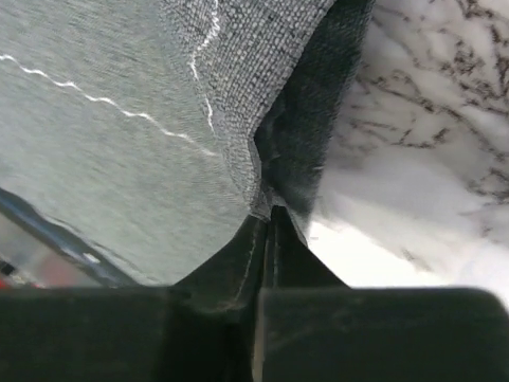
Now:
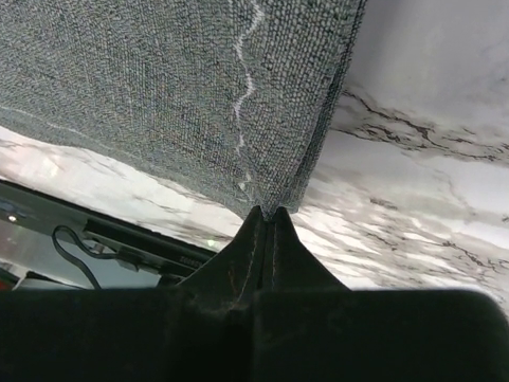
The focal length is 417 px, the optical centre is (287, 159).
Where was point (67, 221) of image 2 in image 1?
hidden
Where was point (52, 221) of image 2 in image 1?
hidden
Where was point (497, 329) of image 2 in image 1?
on the gripper
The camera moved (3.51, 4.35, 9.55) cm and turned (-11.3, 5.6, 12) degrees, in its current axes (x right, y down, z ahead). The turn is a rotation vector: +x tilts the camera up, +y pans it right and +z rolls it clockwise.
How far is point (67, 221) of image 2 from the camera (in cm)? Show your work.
In image 1: hidden, so can't triangulate
Depth: about 34.0 cm
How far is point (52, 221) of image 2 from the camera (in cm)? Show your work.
In image 1: hidden, so can't triangulate
Depth: about 35.6 cm
